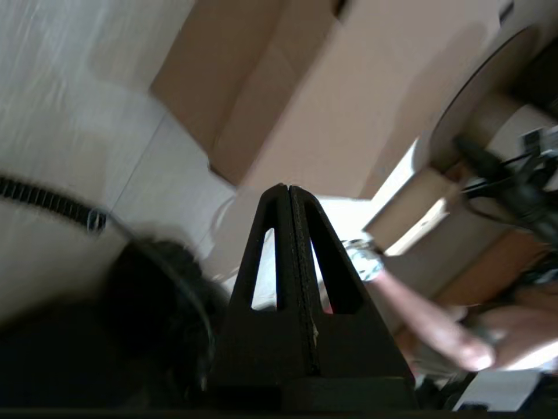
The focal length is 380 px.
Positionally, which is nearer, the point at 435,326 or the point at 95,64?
the point at 95,64

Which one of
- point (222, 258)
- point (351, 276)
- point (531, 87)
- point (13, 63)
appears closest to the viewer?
point (351, 276)

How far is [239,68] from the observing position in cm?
33.3

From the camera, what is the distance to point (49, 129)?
336mm

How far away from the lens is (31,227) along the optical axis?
1.292 ft

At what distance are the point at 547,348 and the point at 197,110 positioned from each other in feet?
3.803

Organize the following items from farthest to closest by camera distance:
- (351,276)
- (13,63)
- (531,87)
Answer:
(531,87) → (13,63) → (351,276)

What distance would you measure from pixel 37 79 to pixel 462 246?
1245 mm

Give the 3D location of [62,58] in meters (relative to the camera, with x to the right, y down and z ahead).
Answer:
(-0.181, -0.126, 0.303)

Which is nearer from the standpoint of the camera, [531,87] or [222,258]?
[222,258]

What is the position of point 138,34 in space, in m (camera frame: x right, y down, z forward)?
(-0.128, -0.159, 0.333)

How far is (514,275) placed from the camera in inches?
46.74

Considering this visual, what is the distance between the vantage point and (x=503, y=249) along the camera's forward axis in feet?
3.922

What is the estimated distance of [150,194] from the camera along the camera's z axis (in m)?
0.484

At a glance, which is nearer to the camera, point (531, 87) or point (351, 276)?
point (351, 276)

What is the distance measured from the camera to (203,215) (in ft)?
1.971

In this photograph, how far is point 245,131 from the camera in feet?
1.103

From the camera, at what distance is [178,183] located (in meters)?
0.510

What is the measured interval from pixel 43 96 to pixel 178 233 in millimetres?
309

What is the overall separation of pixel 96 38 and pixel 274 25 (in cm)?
15.1

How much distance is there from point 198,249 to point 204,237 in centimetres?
3.4

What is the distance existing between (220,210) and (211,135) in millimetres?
280

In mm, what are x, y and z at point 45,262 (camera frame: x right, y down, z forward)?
(-287, 64, 441)
